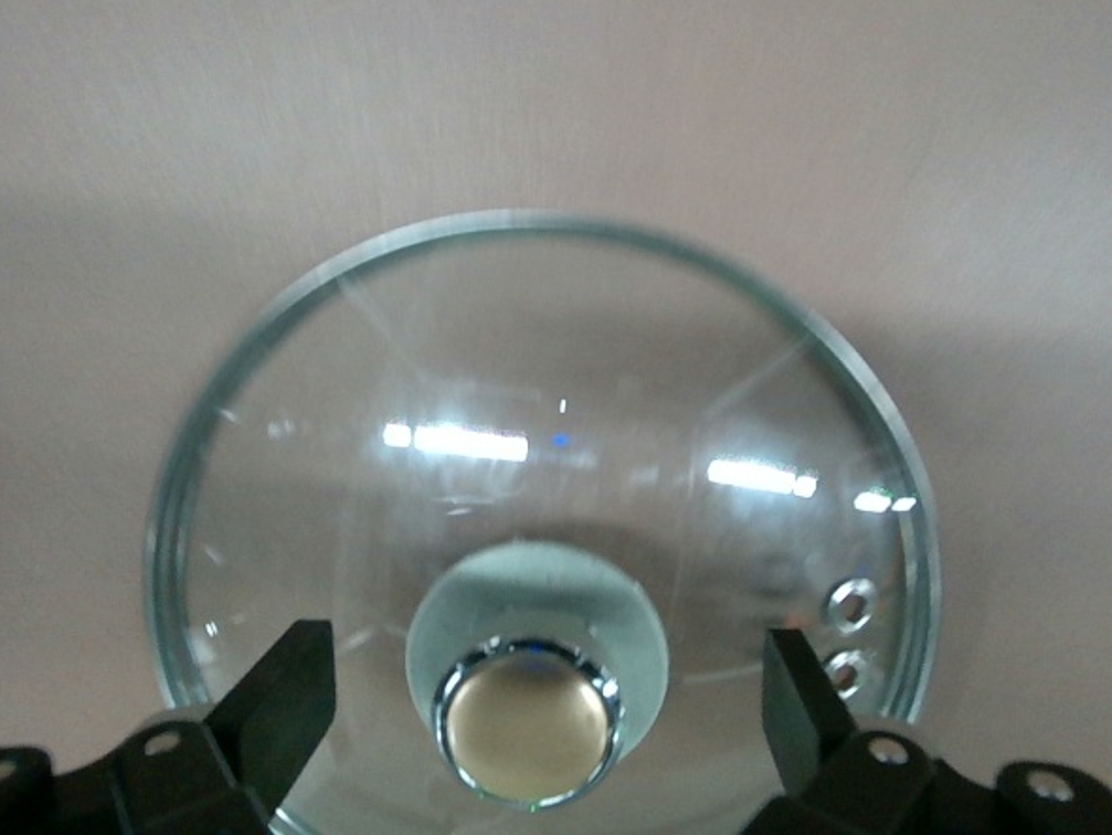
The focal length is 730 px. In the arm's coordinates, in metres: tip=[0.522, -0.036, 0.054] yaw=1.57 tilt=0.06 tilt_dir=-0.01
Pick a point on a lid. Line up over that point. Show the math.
Lid: pixel (483, 383)
Going straight down, the gripper lands at: (550, 664)
Error right in the image ≈ -0.022 m
Error up in the image ≈ 0.056 m
Image right, in the arm's axes = (cos(yaw), sin(yaw)) = (cos(1.57), sin(1.57)) = (0.001, 1.000)
Image up, in the arm's axes = (-sin(yaw), cos(yaw)) = (-1.000, 0.001)
Move = error right × image right + error up × image up = -0.022 × (0.001, 1.000) + 0.056 × (-1.000, 0.001) = (-0.056, -0.022) m
Target = tip + move = (0.522, -0.036) + (-0.056, -0.022) = (0.466, -0.058) m
Distance to move = √((-0.056)² + (-0.022)²) = 0.060 m
Lined up before moving (within 0.02 m)? 0.060 ≥ 0.02, so no
